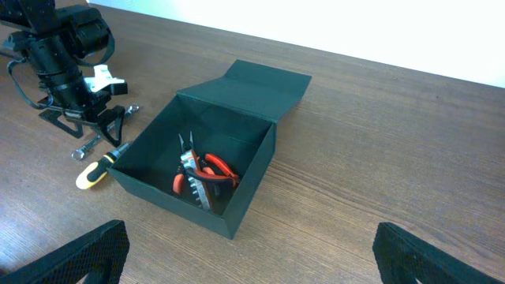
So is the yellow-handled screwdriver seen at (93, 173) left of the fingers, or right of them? Left
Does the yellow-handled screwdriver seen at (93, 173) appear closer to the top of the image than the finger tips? Yes
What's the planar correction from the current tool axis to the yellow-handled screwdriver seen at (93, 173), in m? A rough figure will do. Left 0.27 m / down 0.16 m
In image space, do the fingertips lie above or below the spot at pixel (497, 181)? Below
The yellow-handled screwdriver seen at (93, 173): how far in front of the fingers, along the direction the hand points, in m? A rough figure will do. ~0.30 m
